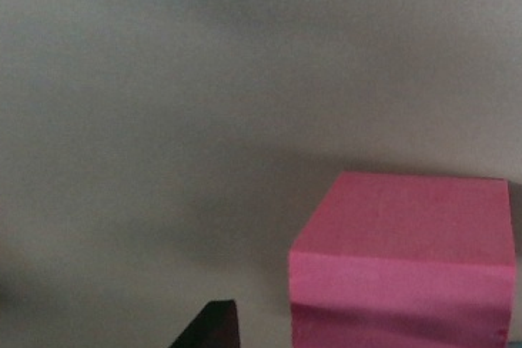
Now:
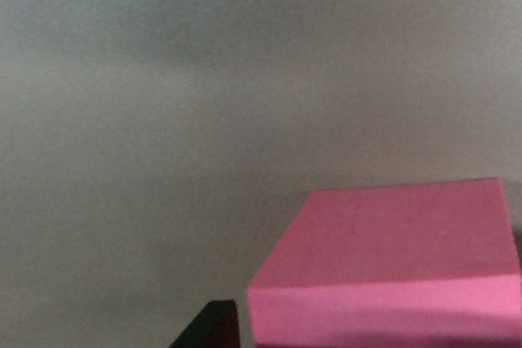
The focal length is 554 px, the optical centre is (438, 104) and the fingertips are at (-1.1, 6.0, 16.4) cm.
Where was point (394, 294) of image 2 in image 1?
[410, 271]
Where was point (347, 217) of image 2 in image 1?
[371, 198]
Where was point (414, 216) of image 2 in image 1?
[429, 204]
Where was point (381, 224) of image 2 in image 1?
[400, 206]
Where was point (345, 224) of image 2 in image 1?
[370, 204]
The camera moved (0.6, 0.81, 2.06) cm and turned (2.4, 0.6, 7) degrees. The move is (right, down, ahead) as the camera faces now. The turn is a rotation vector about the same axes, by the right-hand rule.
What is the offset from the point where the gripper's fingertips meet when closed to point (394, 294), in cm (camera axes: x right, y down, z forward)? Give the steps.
Same point in image 1: (410, 271)
Lens distortion: small
Corrected for the turn = (410, 271) rotated by (-2.4, -0.6, -7) degrees = (426, 299)
Parallax in x = 426 - 394 = 32 px
Pixels from centre = 426 - 438 = -12 px
Depth = (focal length * move right - pixels from centre * move ahead) / parallax = (554 * 0.6 - (-12) * 2.06) / 32 = (332.4 - (-24.72)) / 32 = 357.12 / 32 = 11.2 cm
Right of the camera = (x - centre x) * depth / focal length = (394 - 438) * 11.2 / 554 = -0.9 cm
Down from the camera = (y - centre y) * depth / focal length = (294 - 104) * 11.2 / 554 = 3.8 cm
From the fingertips = (right, down, depth) - fingertips = (-0.9, 3.8, 11.2) - (-1.1, 6.0, 16.4) = (0.2, -2.2, -5.2) cm
Would the fingertips close on that exact spot? no
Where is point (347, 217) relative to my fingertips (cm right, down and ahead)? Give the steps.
Same point in image 1: (371, 198)
Lens distortion: small
Corrected for the turn = (371, 198) rotated by (-2.4, -0.6, -7) degrees = (378, 230)
Parallax in x = 378 - 347 = 31 px
Pixels from centre = 378 - 438 = -60 px
Depth = (focal length * move right - pixels from centre * move ahead) / parallax = (554 * 0.6 - (-60) * 2.06) / 31 = (332.4 - (-123.6)) / 31 = 456 / 31 = 14.7 cm
Right of the camera = (x - centre x) * depth / focal length = (347 - 438) * 14.7 / 554 = -2.4 cm
Down from the camera = (y - centre y) * depth / focal length = (217 - 104) * 14.7 / 554 = 3.0 cm
From the fingertips = (right, down, depth) - fingertips = (-2.4, 3.0, 14.7) - (-1.1, 6.0, 16.4) = (-1.3, -3.0, -1.7) cm
Would the fingertips close on that exact spot? no
